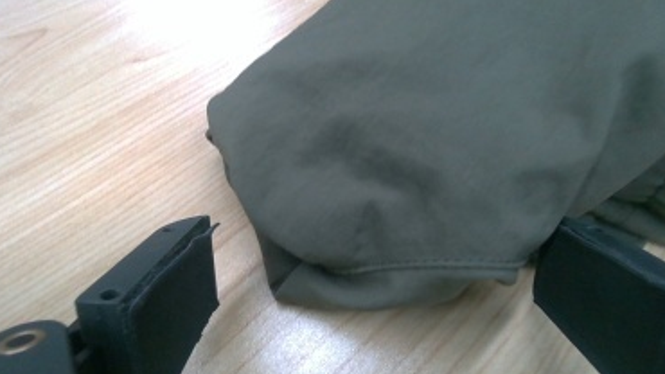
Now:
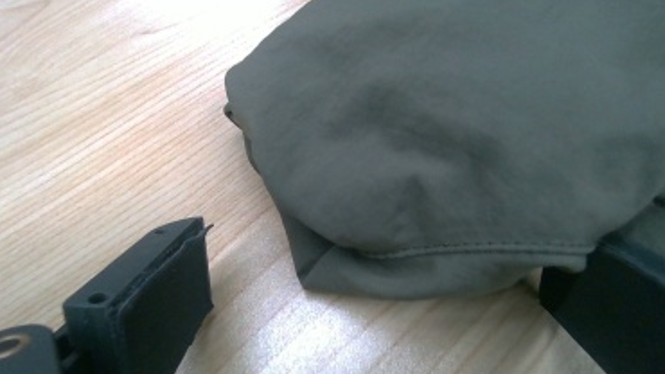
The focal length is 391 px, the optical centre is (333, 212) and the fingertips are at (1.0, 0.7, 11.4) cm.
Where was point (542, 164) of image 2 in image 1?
[475, 193]
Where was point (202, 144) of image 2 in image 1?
[186, 165]
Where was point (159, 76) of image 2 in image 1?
[147, 101]
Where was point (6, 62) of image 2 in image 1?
[3, 87]
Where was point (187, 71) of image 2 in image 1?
[174, 96]
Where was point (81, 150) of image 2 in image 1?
[72, 170]
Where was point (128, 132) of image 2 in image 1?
[117, 153]
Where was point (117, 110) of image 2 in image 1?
[107, 133]
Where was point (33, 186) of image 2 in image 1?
[26, 203]
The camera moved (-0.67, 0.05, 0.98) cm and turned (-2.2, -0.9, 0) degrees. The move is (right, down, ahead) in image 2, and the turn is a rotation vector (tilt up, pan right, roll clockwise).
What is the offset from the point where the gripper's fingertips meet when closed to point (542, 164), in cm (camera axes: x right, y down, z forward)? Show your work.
Same point in image 1: (475, 193)
Lens distortion: small
Without the rotation = (475, 193) rotated by (2.2, 0.9, 0) degrees = (482, 178)
Parallax in x = 482 - 542 = -60 px
Pixels from centre = 482 - 333 = 149 px
Depth = (focal length * move right - pixels from centre * move ahead) / parallax = (391 * (-0.67) - 149 * 0.98) / (-60) = (-261.97 - 146.02) / (-60) = -407.99 / (-60) = 6.8 cm
Right of the camera = (x - centre x) * depth / focal length = (542 - 333) * 6.8 / 391 = 3.6 cm
Down from the camera = (y - centre y) * depth / focal length = (164 - 212) * 6.8 / 391 = -0.8 cm
From the fingertips = (right, down, depth) - fingertips = (3.6, -0.8, 6.8) - (1.0, 0.7, 11.4) = (2.6, -1.5, -4.6) cm
Between the fingers? no
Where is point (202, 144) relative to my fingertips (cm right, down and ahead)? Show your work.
Same point in image 1: (186, 165)
Lens distortion: small
Without the rotation = (186, 165) rotated by (2.2, 0.9, 0) degrees = (192, 150)
Parallax in x = 192 - 202 = -10 px
Pixels from centre = 192 - 333 = -141 px
Depth = (focal length * move right - pixels from centre * move ahead) / parallax = (391 * (-0.67) - (-141) * 0.98) / (-10) = (-261.97 - (-138.18)) / (-10) = -123.79 / (-10) = 12.4 cm
Right of the camera = (x - centre x) * depth / focal length = (202 - 333) * 12.4 / 391 = -4.2 cm
Down from the camera = (y - centre y) * depth / focal length = (144 - 212) * 12.4 / 391 = -2.2 cm
From the fingertips = (right, down, depth) - fingertips = (-4.2, -2.2, 12.4) - (1.0, 0.7, 11.4) = (-5.2, -2.9, 1.0) cm
Between the fingers? no
